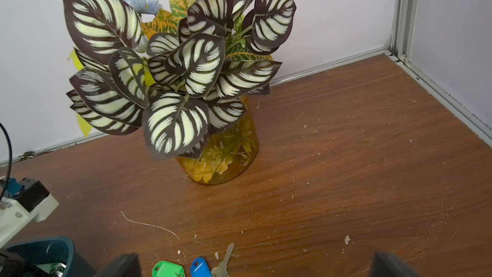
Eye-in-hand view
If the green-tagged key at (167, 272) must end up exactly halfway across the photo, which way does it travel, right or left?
right

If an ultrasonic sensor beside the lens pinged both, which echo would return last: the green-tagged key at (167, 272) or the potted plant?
the green-tagged key

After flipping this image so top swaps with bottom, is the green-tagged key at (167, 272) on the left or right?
left

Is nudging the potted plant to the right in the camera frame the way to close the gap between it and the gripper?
yes

